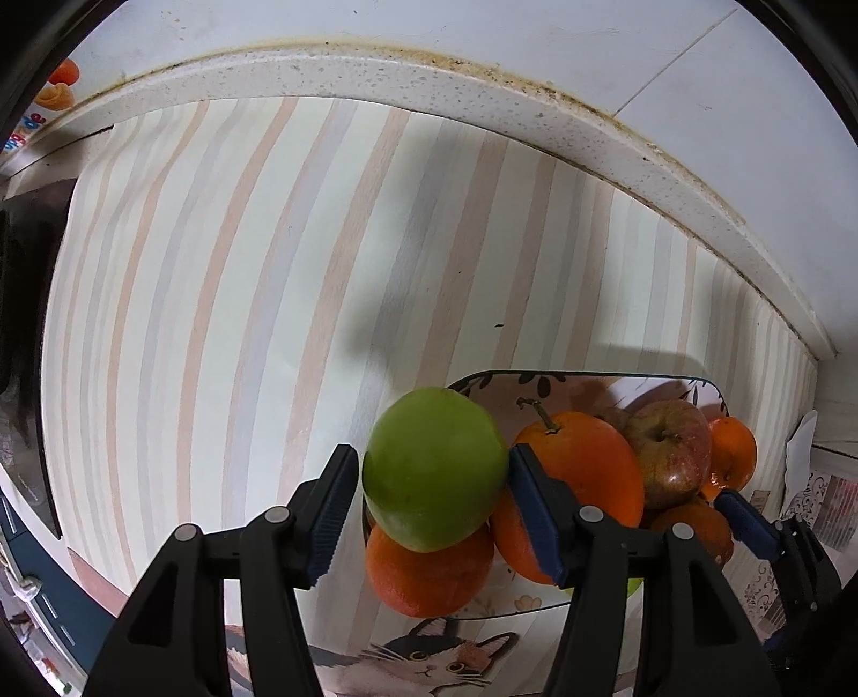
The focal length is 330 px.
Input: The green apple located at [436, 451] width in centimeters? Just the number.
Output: 4.9
